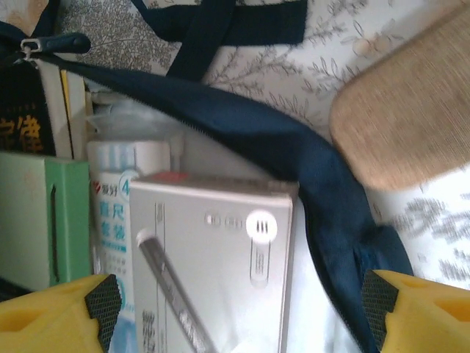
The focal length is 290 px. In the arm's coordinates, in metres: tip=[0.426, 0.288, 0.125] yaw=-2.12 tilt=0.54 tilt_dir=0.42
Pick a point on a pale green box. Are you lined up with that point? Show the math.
Pale green box: pixel (37, 221)
Going straight down, the gripper lands at: (277, 245)
Gap right in the image ≈ -0.142 m
Gap up in the image ≈ 0.000 m
Image right, in the arm's axes = (cos(yaw), sin(yaw)) = (cos(-2.12), sin(-2.12)) = (-0.522, -0.853)
Image up, in the arm's axes = (-sin(yaw), cos(yaw)) = (0.853, -0.522)
Move = gap right × image right + gap up × image up = -0.142 × (-0.522, -0.853) + 0.000 × (0.853, -0.522) = (0.074, 0.121) m
Target = tip + move = (0.426, 0.288) + (0.074, 0.121) = (0.500, 0.409) m
Distance to move = √(0.074² + 0.121²) = 0.142 m
Lined up (within 0.02 m)? 0.142 ≥ 0.02, so no
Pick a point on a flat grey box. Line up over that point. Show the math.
Flat grey box: pixel (221, 258)
Going straight down, the gripper lands at: (277, 245)
Gap right in the image ≈ -0.027 m
Gap up in the image ≈ -0.009 m
Image right, in the arm's axes = (cos(yaw), sin(yaw)) = (cos(-2.12), sin(-2.12)) = (-0.522, -0.853)
Image up, in the arm's axes = (-sin(yaw), cos(yaw)) = (0.853, -0.522)
Move = gap right × image right + gap up × image up = -0.027 × (-0.522, -0.853) + (-0.009) × (0.853, -0.522) = (0.006, 0.028) m
Target = tip + move = (0.426, 0.288) + (0.006, 0.028) = (0.432, 0.316) m
Distance to move = √(0.006² + 0.028²) = 0.029 m
Already lined up (within 0.02 m)? 0.029 ≥ 0.02, so no
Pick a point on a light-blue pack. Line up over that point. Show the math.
Light-blue pack: pixel (114, 213)
Going straight down, the gripper lands at: (277, 245)
Gap right in the image ≈ -0.124 m
Gap up in the image ≈ -0.003 m
Image right, in the arm's axes = (cos(yaw), sin(yaw)) = (cos(-2.12), sin(-2.12)) = (-0.522, -0.853)
Image up, in the arm's axes = (-sin(yaw), cos(yaw)) = (0.853, -0.522)
Move = gap right × image right + gap up × image up = -0.124 × (-0.522, -0.853) + (-0.003) × (0.853, -0.522) = (0.062, 0.107) m
Target = tip + move = (0.426, 0.288) + (0.062, 0.107) = (0.488, 0.395) m
Distance to move = √(0.062² + 0.107²) = 0.124 m
Already lined up (within 0.02 m)? 0.124 ≥ 0.02, so no
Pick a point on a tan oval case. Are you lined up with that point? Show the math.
Tan oval case: pixel (411, 110)
Going straight down, the gripper lands at: (277, 245)
Gap right in the image ≈ 0.050 m
Gap up in the image ≈ 0.059 m
Image right, in the arm's axes = (cos(yaw), sin(yaw)) = (cos(-2.12), sin(-2.12)) = (-0.522, -0.853)
Image up, in the arm's axes = (-sin(yaw), cos(yaw)) = (0.853, -0.522)
Move = gap right × image right + gap up × image up = 0.050 × (-0.522, -0.853) + 0.059 × (0.853, -0.522) = (0.024, -0.073) m
Target = tip + move = (0.426, 0.288) + (0.024, -0.073) = (0.450, 0.215) m
Distance to move = √(0.024² + (-0.073)²) = 0.077 m
Lined up (within 0.02 m)? 0.077 ≥ 0.02, so no
